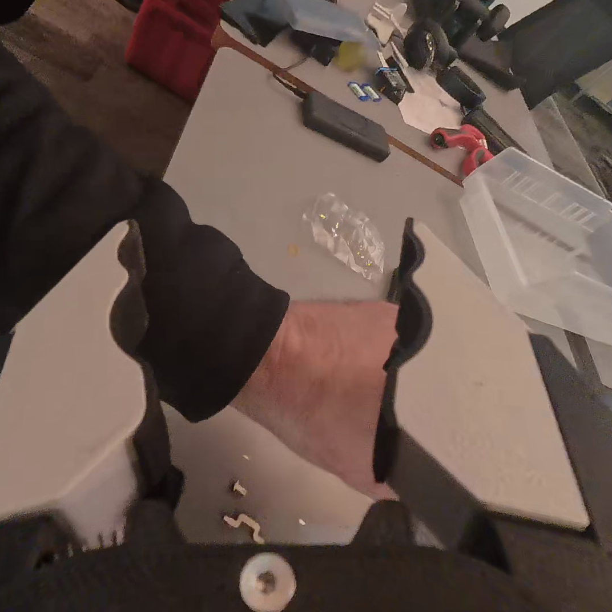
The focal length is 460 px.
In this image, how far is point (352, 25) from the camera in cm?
71.3

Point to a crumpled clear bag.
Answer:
(345, 236)

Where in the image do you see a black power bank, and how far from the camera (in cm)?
(345,126), 58.2 cm

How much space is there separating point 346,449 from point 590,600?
16.0 centimetres

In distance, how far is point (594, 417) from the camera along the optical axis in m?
0.08

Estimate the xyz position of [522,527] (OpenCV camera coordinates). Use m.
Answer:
(0.027, 0.028, 0.064)

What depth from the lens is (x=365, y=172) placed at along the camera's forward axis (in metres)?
0.60

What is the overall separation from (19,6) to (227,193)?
0.70 metres

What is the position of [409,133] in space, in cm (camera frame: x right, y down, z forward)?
(16.0, -27.6, 71.6)

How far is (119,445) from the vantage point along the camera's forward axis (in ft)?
0.22

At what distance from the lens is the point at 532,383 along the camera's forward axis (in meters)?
0.08

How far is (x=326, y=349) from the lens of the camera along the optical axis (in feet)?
0.70

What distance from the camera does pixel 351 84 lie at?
0.69 meters

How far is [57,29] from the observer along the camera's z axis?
4.436 ft
